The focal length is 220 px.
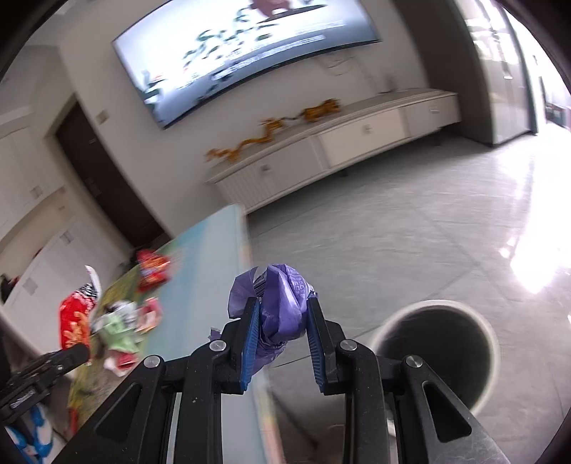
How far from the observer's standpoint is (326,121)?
103.9cm

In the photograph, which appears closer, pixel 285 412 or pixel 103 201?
pixel 285 412

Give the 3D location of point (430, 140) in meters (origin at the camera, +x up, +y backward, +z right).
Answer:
(0.830, -1.250, 1.142)

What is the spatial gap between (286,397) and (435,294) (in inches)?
22.39

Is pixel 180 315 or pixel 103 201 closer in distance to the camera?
pixel 180 315

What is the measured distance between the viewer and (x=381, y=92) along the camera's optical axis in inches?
45.90

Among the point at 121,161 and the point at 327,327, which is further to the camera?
the point at 121,161

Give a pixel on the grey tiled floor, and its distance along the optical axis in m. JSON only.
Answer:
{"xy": [392, 232], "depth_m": 0.848}

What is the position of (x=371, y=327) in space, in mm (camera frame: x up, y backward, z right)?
(-244, -613, 277)

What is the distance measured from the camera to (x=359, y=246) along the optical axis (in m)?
0.881

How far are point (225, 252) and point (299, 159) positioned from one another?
0.923 meters

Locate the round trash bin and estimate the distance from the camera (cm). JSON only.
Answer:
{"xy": [439, 347], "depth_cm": 35.5}

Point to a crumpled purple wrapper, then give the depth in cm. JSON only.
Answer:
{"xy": [278, 303], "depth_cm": 11.2}

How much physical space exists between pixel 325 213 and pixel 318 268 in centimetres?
38.8

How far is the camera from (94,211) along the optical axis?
1801 mm

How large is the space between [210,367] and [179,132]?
147.8cm

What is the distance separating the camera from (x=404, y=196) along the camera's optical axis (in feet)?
3.194

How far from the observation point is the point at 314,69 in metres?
1.044

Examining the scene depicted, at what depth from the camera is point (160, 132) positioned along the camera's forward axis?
3.681ft

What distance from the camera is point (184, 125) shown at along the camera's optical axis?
1132 millimetres
